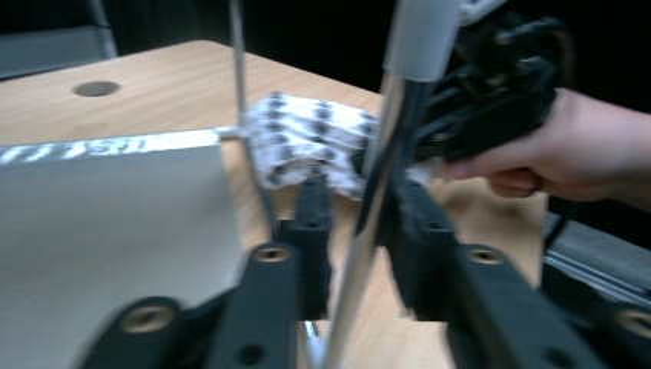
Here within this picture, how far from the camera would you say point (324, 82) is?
51.1 centimetres

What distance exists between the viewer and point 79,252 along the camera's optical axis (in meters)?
0.222

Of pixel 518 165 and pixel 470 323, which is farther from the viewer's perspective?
pixel 518 165

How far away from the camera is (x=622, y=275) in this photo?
114.7 cm

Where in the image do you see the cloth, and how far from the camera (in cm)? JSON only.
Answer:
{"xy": [307, 131], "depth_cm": 23.5}

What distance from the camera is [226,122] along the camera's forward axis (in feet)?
1.252

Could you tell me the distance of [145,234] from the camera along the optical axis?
240mm

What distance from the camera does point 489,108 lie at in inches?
7.84

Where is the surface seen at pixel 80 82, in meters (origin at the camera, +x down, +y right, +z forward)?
(-0.132, -0.315, 0.424)

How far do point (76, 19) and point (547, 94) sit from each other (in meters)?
1.812

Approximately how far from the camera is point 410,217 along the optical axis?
82 millimetres

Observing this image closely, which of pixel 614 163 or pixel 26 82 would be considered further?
pixel 26 82

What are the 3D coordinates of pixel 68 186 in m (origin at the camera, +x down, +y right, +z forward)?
(0.001, -0.211, 0.270)

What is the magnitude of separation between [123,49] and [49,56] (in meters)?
0.458

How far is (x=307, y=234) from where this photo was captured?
8.2 centimetres

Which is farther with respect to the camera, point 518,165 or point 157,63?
point 157,63

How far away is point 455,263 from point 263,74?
0.492m

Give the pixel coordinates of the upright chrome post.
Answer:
(389, 145)

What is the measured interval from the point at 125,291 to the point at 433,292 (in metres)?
0.198
